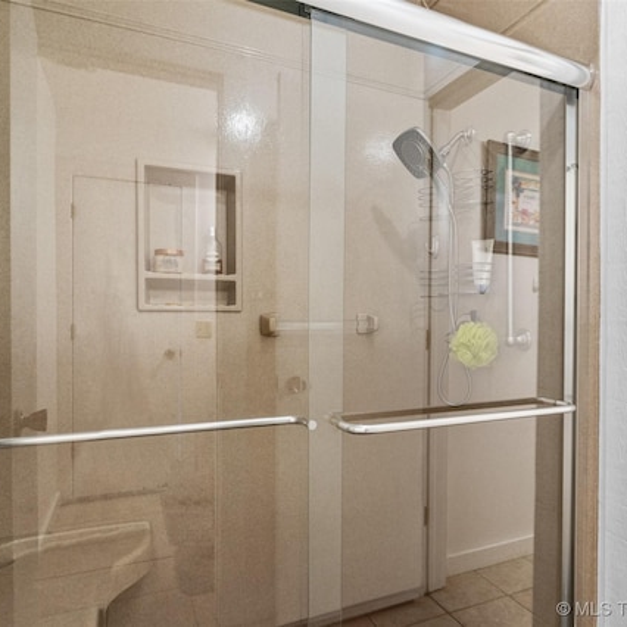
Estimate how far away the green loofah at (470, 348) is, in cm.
117.8
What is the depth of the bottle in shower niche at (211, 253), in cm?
136.9
